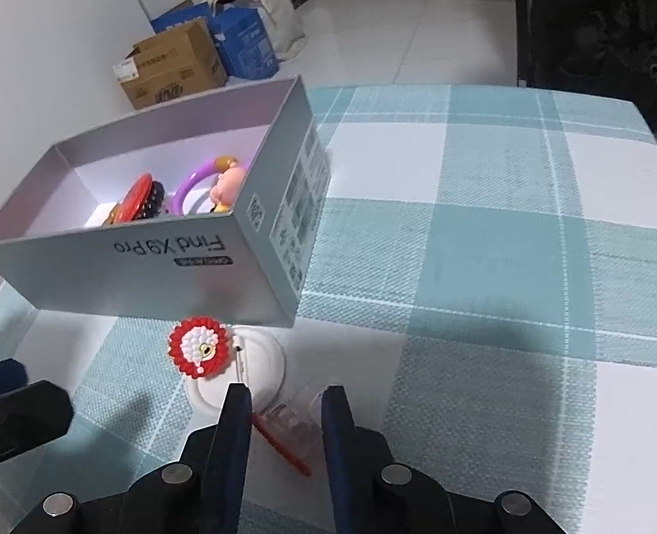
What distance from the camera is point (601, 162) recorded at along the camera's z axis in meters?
0.177

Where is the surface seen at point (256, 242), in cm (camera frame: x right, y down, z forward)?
(-2.3, -0.8, 12.6)

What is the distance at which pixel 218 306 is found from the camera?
0.510 feet

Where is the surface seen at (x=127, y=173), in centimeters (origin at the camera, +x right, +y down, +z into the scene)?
(-13.0, -6.3, 23.2)

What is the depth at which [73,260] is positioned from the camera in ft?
0.484

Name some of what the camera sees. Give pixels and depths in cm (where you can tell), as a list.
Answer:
- red-and-white beaded charm (202,349): 13.9 cm
- red strip (282,450): 12.1 cm
- round bench (503,259): 15.5 cm
- open grey box (175,259): 13.5 cm
- white ring (262,362)

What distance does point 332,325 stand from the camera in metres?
0.155

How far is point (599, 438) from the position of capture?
100 mm

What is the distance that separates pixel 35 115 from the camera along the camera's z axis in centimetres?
78.2

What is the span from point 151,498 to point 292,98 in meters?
0.153

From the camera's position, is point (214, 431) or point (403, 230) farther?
point (403, 230)

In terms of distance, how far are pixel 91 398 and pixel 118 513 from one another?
11.4 cm

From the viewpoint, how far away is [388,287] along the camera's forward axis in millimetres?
160

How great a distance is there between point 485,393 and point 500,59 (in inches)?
53.95

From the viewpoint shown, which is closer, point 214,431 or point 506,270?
point 214,431

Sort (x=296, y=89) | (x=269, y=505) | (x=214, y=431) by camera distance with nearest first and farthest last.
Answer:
(x=214, y=431) < (x=269, y=505) < (x=296, y=89)

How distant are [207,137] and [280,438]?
0.527 feet

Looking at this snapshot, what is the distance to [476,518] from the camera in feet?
0.212
